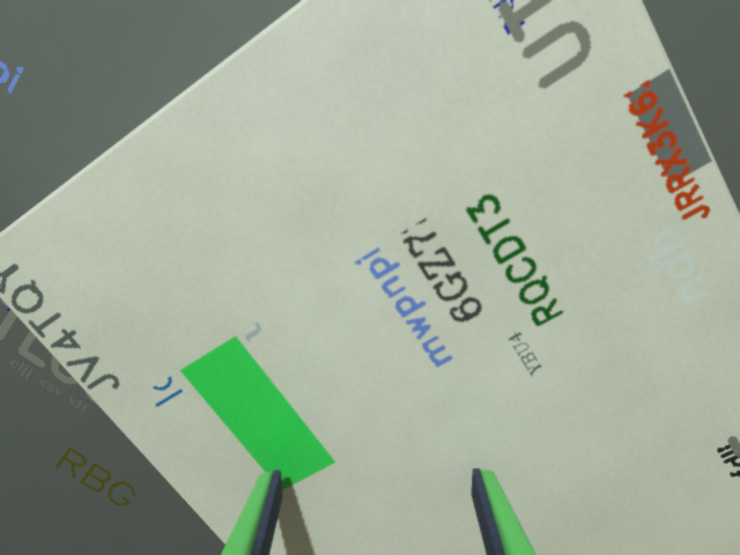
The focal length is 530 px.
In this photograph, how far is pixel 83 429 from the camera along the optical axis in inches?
5.79

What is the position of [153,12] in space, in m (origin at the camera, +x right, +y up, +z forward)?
(-0.046, 0.056, 0.112)

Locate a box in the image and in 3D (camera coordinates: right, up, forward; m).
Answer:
(414, 283), at (0.009, -0.001, 0.101)

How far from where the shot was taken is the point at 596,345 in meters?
0.10

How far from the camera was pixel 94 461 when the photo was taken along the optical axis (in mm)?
151

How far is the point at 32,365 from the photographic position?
0.14 meters

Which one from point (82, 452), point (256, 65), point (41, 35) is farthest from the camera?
point (82, 452)

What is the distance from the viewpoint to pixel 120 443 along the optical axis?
148 millimetres

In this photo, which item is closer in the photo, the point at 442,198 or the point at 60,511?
the point at 442,198

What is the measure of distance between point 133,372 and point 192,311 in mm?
20

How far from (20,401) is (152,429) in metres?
0.06

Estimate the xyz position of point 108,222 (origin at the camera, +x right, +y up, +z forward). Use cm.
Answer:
(-5.0, 1.0, 10.0)

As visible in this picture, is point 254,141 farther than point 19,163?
No

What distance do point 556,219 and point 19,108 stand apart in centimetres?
11.9

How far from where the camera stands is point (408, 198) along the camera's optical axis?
3.78 inches

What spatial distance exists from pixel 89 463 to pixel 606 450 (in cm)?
13.7

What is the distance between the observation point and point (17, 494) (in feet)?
0.51

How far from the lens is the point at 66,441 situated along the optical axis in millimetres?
149
